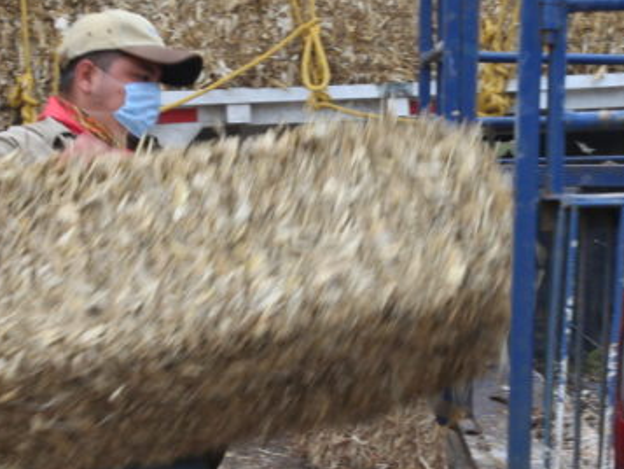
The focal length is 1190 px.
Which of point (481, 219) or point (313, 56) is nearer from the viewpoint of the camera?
point (481, 219)

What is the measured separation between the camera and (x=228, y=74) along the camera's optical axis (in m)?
5.68

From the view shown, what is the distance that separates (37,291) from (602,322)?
113 cm

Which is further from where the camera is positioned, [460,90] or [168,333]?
[460,90]

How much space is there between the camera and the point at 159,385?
219cm

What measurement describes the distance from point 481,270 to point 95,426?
80cm

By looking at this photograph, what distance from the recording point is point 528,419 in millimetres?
2356

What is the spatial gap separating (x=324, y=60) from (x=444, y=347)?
3448 mm

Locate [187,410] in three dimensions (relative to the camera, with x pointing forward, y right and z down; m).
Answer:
(2.27, -0.24, 0.34)

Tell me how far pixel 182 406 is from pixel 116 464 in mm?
221

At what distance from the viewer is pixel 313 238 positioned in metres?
2.33

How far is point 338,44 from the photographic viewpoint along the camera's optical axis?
19.1 ft

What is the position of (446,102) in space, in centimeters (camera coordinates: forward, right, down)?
(335, 38, -37)

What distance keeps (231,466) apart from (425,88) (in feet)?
8.38

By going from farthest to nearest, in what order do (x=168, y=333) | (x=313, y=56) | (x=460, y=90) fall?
(x=313, y=56) > (x=460, y=90) > (x=168, y=333)

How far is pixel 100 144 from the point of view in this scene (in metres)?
2.95

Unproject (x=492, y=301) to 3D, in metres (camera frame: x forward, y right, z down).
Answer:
(2.36, 0.36, 0.13)

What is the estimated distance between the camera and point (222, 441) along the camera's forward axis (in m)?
2.43

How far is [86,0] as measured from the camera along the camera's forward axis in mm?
5624

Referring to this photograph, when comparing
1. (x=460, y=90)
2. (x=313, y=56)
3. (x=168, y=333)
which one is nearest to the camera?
(x=168, y=333)

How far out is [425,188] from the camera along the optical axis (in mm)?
2440

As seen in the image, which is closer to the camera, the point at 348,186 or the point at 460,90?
the point at 348,186

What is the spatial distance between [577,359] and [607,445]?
21 centimetres
